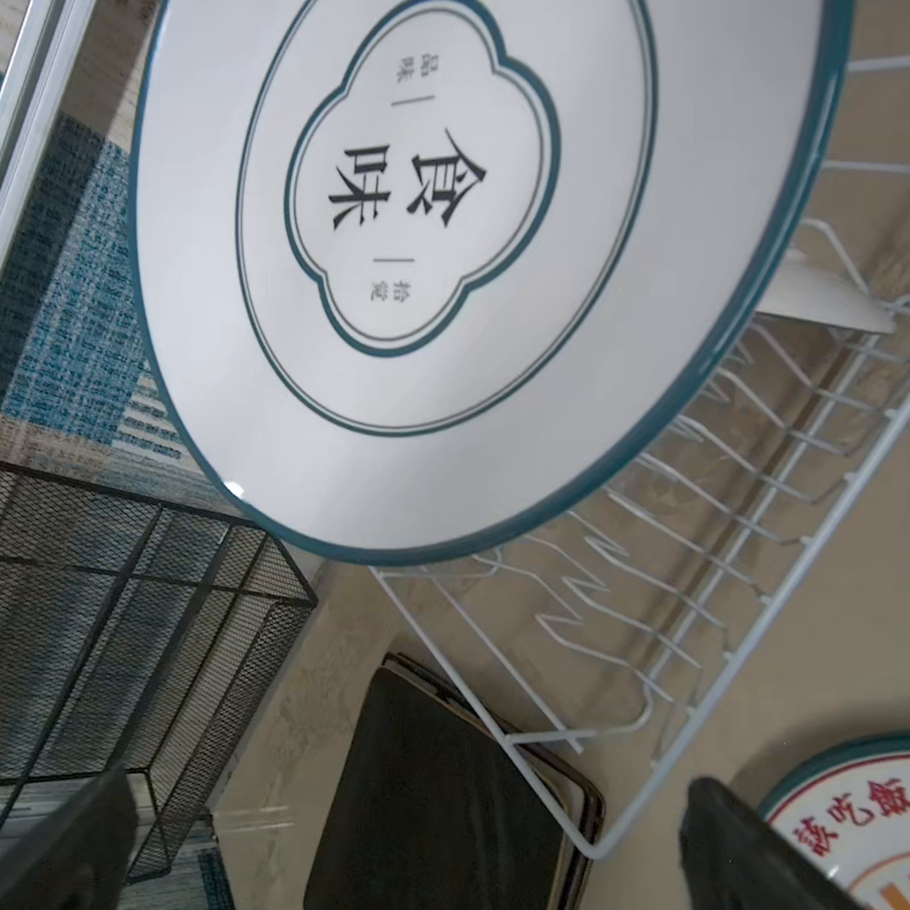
- The dish rack at x=656, y=579, relative to the gripper: left side or right side?
- Right.
- In the gripper's frame, what's the up/down move from the current aim to the top round plate at x=465, y=212?
- Up 3.2 inches.
- Which way should the end effector shift to line up with the top round plate at x=465, y=212, left or right?
- Right.
